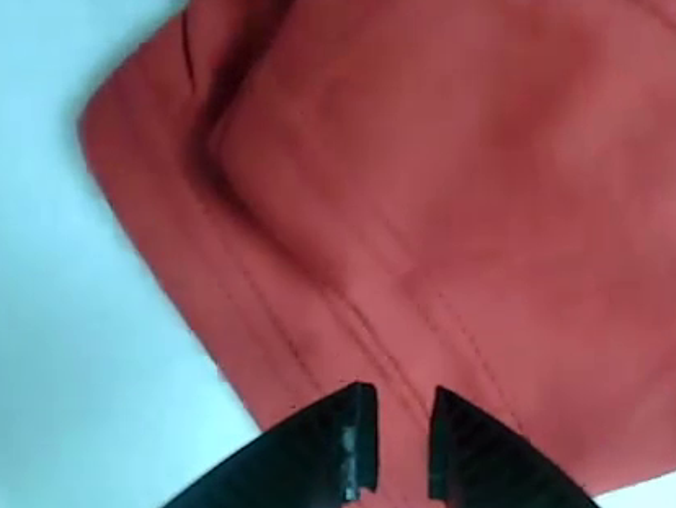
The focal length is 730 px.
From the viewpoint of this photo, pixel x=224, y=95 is 144 millimeters away.
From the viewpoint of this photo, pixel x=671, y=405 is 150 millimeters away.
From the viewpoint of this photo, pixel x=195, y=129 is 146 millimeters away.
